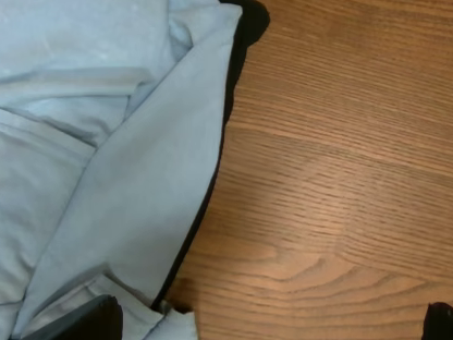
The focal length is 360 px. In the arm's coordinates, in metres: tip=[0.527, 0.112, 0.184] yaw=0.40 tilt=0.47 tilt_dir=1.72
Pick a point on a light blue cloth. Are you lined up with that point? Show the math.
Light blue cloth: pixel (75, 79)
Spot straight below the gripper: (244, 231)
Error right in the image ≈ -0.117 m
Error up in the image ≈ 0.108 m
Image right, in the arm's axes = (cos(yaw), sin(yaw)) = (cos(0.40), sin(0.40)) = (0.921, 0.389)
Image up, in the arm's axes = (-sin(yaw), cos(yaw)) = (-0.389, 0.921)
Move = error right × image right + error up × image up = -0.117 × (0.921, 0.389) + 0.108 × (-0.389, 0.921) = (-0.150, 0.054) m
Target = tip + move = (0.527, 0.112) + (-0.150, 0.054) = (0.377, 0.166) m
Distance to move = √((-0.150)² + 0.054²) = 0.159 m
Lined up (within 0.02 m)? 0.159 ≥ 0.02, so no
